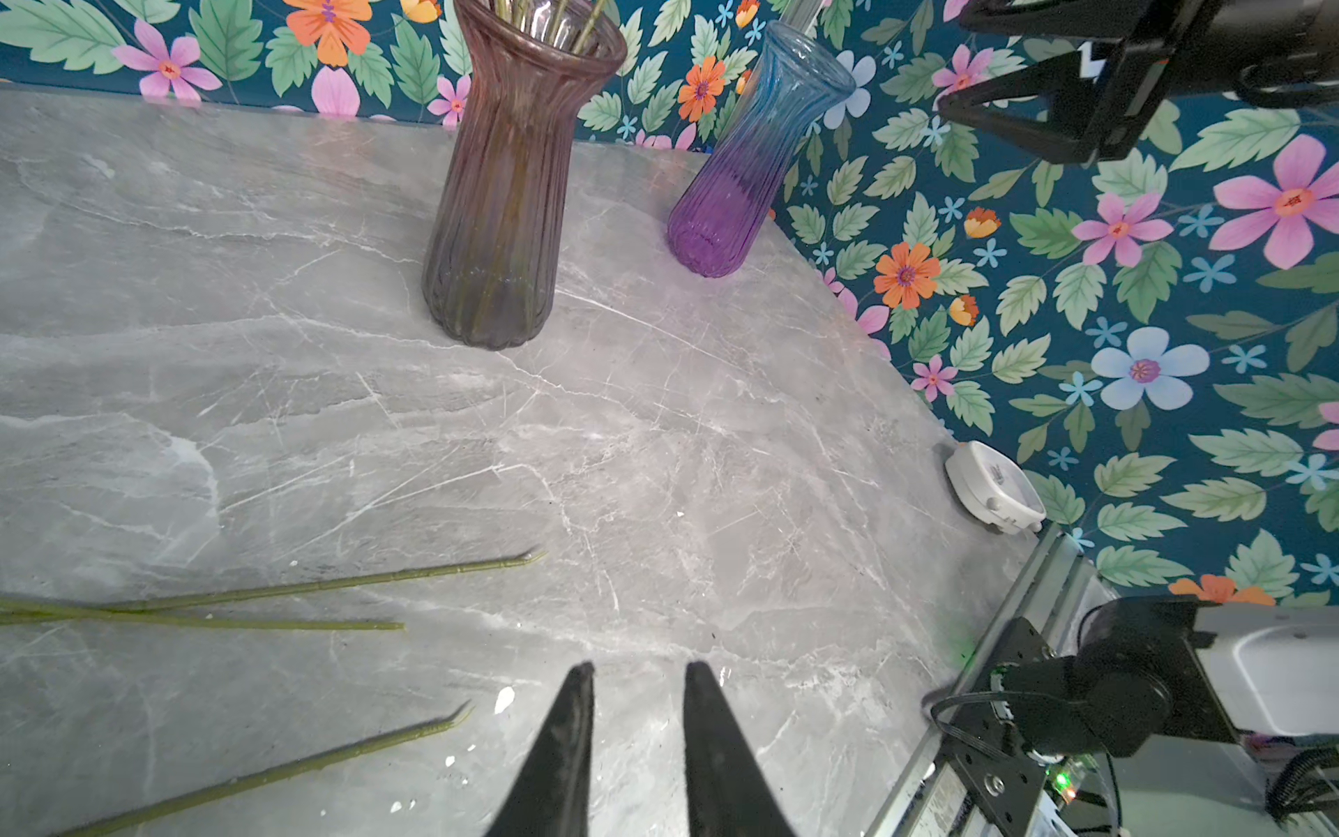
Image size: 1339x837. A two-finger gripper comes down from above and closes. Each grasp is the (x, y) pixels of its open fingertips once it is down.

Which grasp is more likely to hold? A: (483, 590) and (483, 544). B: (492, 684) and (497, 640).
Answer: A

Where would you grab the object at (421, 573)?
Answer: [[474, 525], [478, 614]]

